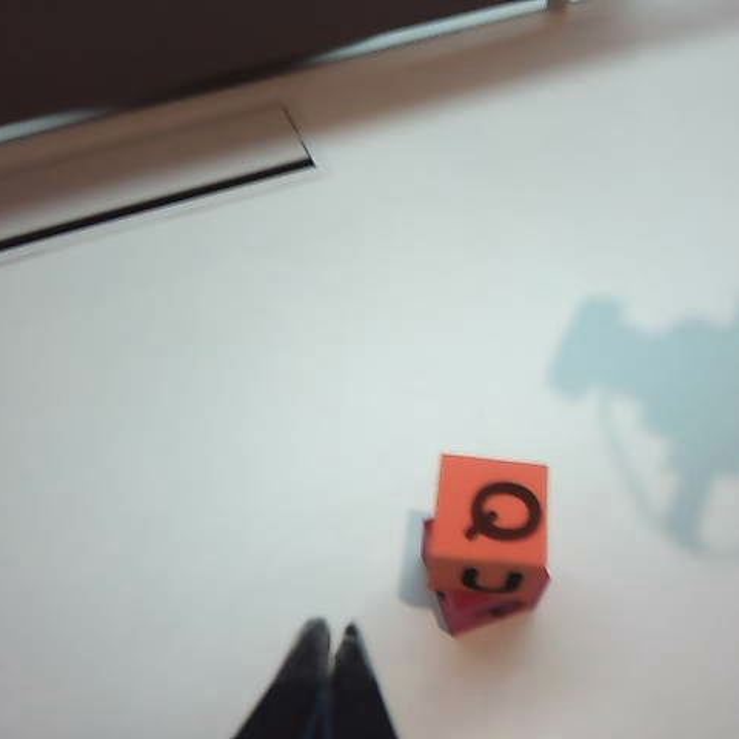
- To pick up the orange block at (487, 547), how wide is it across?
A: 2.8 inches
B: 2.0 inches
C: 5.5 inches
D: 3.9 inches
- B
